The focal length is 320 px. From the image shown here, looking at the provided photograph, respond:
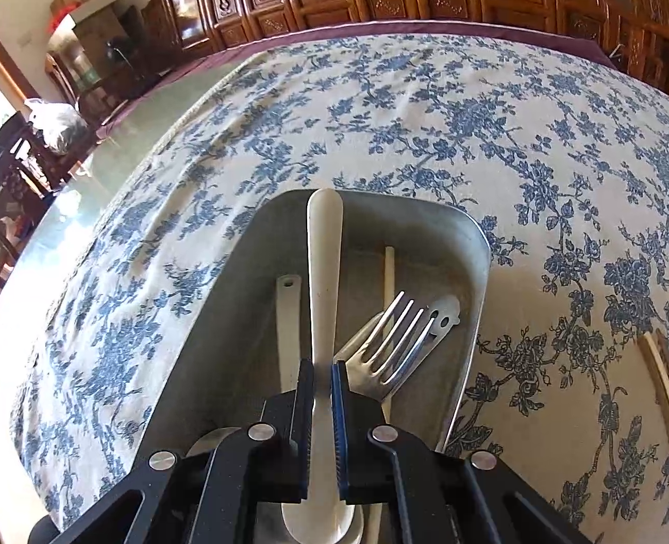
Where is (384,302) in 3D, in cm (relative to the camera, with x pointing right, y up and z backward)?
(2.8, -1.7, -17.7)

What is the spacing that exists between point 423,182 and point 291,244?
0.367 feet

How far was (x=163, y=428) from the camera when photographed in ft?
0.41

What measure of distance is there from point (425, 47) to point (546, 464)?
0.51 m

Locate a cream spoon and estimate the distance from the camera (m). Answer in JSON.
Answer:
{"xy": [324, 265], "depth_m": 0.135}

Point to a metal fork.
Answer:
(396,342)

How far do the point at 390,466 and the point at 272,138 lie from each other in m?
0.31

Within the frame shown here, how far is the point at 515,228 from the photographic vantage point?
18.7 cm

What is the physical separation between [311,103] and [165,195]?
199 millimetres

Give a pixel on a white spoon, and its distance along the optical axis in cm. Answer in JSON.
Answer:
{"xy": [288, 316], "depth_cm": 16.8}

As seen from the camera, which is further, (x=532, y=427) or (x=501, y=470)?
(x=532, y=427)

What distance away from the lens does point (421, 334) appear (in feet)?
0.52

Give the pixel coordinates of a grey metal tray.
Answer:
(479, 275)

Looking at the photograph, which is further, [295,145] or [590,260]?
[295,145]

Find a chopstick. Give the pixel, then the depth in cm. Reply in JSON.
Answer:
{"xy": [389, 275], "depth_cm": 18.3}

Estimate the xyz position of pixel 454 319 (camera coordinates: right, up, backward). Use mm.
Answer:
(66, -25, -164)

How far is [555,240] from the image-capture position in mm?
174

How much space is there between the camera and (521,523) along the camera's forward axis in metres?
0.04

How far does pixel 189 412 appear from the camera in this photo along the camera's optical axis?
0.14 meters

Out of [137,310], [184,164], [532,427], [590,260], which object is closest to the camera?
[532,427]

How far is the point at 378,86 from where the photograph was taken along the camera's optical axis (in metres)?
0.33

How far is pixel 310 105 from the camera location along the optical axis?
1.104 ft
